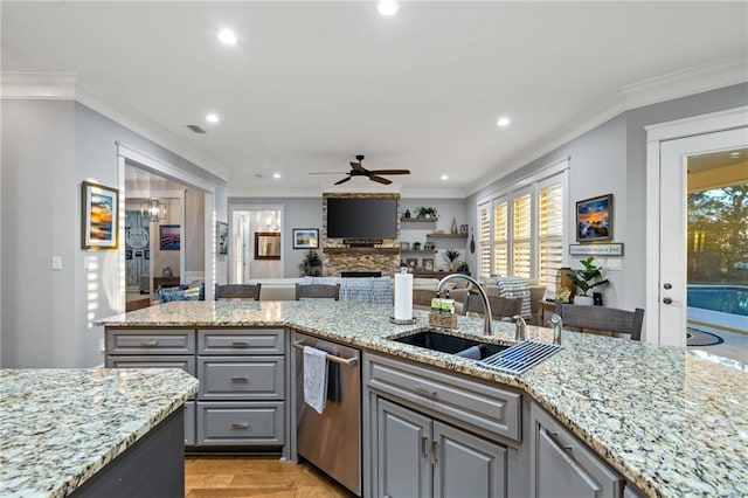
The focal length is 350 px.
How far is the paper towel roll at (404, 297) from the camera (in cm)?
201.6
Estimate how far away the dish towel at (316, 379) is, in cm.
193.7
